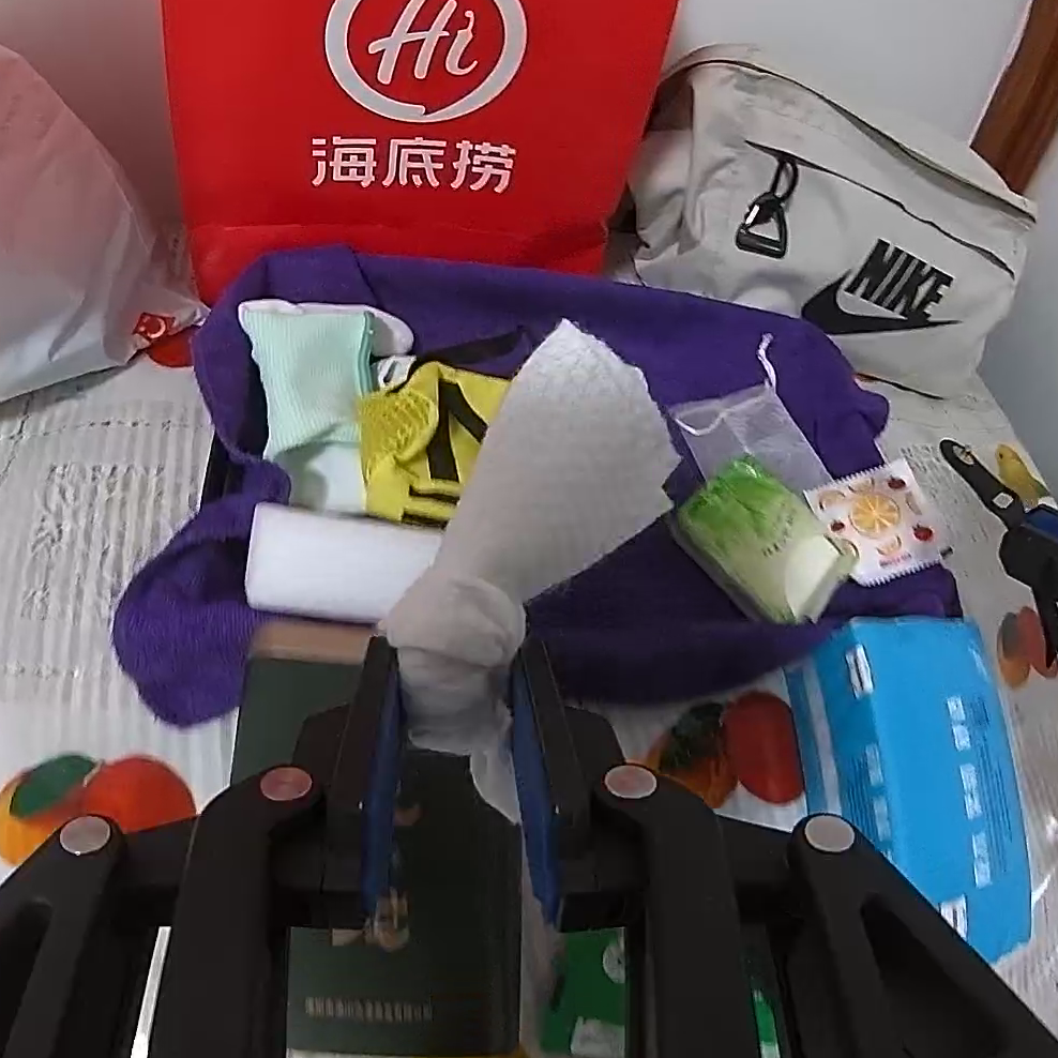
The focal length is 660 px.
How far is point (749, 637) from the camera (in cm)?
22.8
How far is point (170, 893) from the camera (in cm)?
6.4
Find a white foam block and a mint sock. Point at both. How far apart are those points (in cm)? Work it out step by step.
White foam block: at (334, 567), depth ≈ 18.9 cm
Mint sock: at (306, 379), depth ≈ 26.7 cm
Offset across the image ≈ 7.3 cm
Depth offset = 26.7 - 18.9 = 7.8 cm
Total distance = √(offset across the image² + depth offset²) = √(7.3² + 7.8²) = 10.7 cm
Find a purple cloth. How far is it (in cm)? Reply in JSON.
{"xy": [634, 601], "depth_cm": 26.6}
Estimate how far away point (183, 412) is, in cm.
29.3
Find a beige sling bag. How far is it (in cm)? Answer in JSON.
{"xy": [839, 229], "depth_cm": 32.3}
